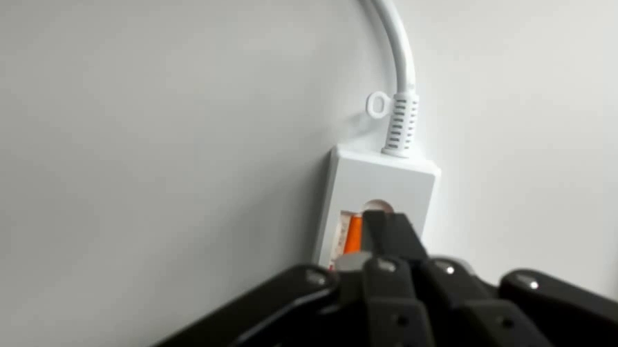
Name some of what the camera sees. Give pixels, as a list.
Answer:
- switch (352, 234)

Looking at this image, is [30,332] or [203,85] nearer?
[203,85]

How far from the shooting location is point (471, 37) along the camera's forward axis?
248 millimetres

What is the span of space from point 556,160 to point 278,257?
150mm

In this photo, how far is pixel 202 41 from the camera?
10.03 inches

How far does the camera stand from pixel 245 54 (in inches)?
10.02

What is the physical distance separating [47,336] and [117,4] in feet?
0.63

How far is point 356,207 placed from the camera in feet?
0.74

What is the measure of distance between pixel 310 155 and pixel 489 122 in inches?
3.55

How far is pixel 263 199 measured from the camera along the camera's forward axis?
26.7 centimetres

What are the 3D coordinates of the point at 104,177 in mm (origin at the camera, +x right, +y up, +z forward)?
(-110, -2, 271)

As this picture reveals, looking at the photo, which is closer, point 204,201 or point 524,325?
point 524,325

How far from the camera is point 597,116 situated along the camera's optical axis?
9.89 inches

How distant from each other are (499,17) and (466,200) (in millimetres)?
90

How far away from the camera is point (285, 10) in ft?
0.82

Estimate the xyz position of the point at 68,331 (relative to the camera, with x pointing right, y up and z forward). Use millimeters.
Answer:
(-140, -92, 289)

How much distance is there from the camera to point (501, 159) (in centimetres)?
25.7

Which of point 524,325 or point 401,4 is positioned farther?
point 401,4
